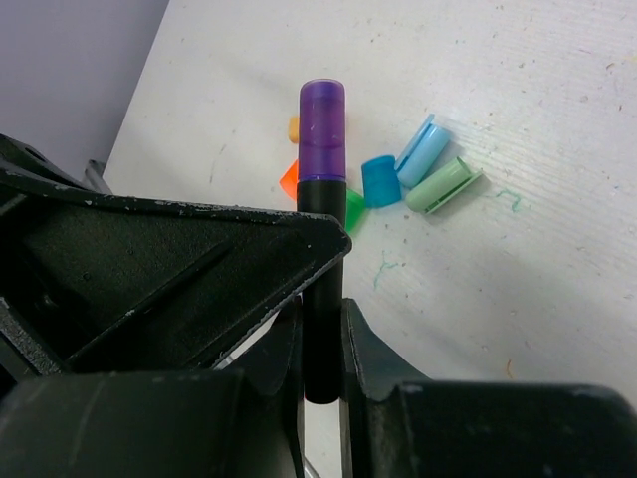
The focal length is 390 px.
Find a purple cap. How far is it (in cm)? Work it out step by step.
Position in the image: (321, 112)
Edge pixels: (321, 80), (321, 179)
Apparent size = 179 − 80 = 99 px
Actual size ≈ 3.2 cm
Depth = focal length × actual size / apparent size = 390 × 3.2 / 99 = 12.6 cm
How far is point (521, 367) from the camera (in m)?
0.205
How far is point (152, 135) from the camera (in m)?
0.505
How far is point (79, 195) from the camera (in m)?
0.094
